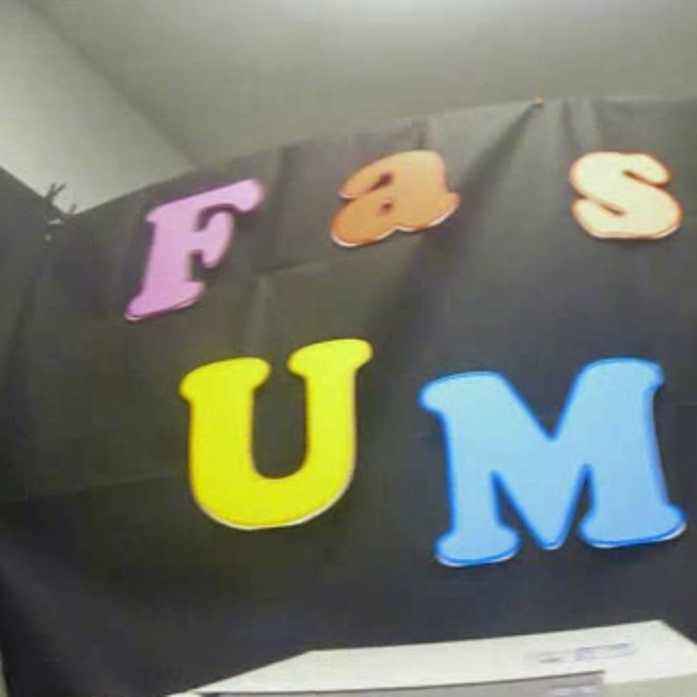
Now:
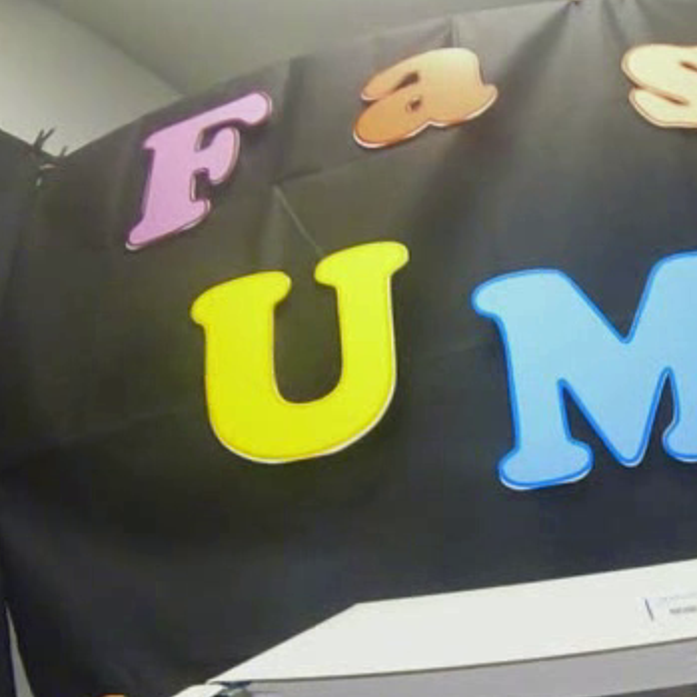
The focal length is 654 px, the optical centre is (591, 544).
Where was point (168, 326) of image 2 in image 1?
[160, 396]
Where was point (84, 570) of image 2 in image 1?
[69, 608]
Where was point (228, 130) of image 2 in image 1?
[223, 214]
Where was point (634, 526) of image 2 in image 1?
[553, 601]
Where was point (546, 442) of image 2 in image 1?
[478, 526]
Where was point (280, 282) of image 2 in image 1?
[259, 368]
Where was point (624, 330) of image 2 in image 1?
[551, 429]
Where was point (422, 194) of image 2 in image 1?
[386, 295]
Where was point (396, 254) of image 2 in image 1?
[360, 351]
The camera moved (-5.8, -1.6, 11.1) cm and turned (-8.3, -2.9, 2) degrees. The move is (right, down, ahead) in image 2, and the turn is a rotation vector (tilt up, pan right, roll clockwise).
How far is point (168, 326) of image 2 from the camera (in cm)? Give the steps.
Match in image 1: (160, 396)
Lens distortion: too large to triangulate
Depth by eye ~ 73.9 cm
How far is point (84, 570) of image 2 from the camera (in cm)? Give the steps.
Match in image 1: (69, 608)
Lens distortion: too large to triangulate
Depth by eye ~ 74.2 cm
